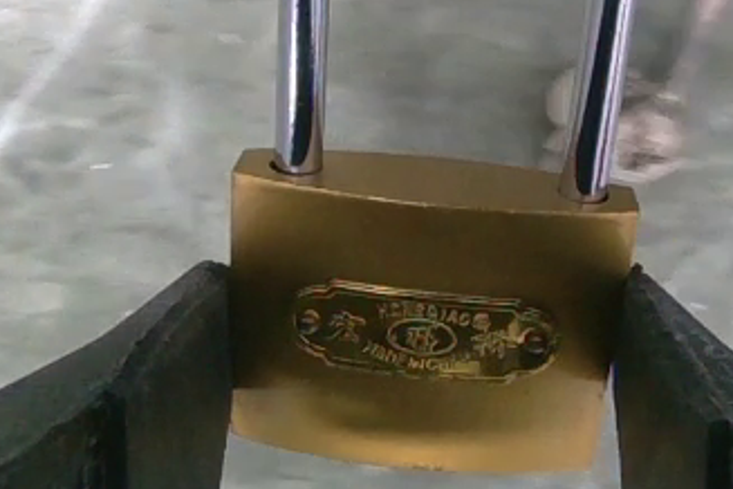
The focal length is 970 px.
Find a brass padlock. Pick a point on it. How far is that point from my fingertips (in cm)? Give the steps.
Where the fingertips would meet: pixel (433, 286), depth ≈ 14.9 cm
Brass padlock: pixel (424, 268), depth ≈ 13.5 cm
Ahead = object depth - fingertip depth = 13.5 - 14.9 = -1.4 cm
Right of the fingertips ≈ -0.1 cm
Down from the fingertips ≈ -0.4 cm
Distance = √(ahead² + right² + down²) = √((-1.4)² + (-0.1)² + (-0.4)²) = 1.5 cm
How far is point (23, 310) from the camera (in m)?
0.207
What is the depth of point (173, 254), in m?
0.204
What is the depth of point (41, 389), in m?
0.094
